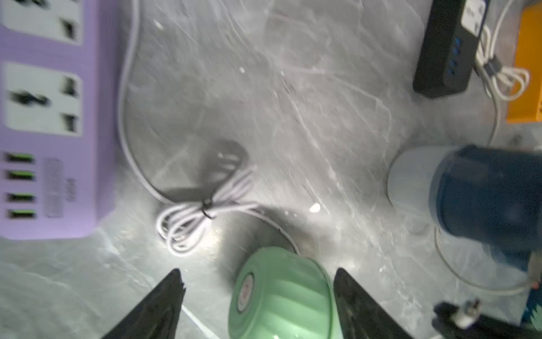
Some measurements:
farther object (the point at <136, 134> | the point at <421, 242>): point at <421, 242>
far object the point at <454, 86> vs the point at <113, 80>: point at <454, 86>
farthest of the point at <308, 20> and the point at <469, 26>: point at <469, 26>
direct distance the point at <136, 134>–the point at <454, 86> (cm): 33.6
